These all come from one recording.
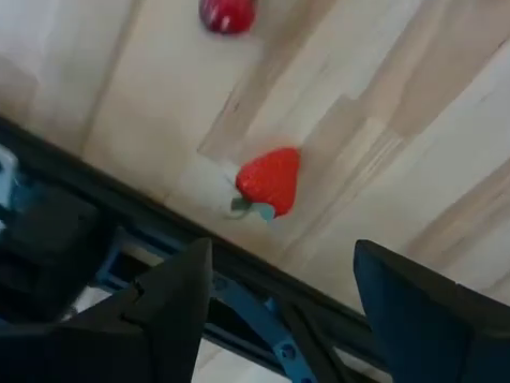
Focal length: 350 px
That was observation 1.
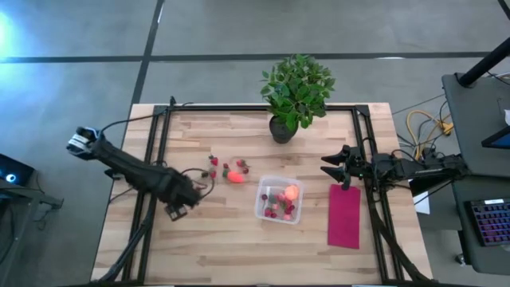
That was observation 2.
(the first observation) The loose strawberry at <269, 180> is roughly 0.03 meters across.
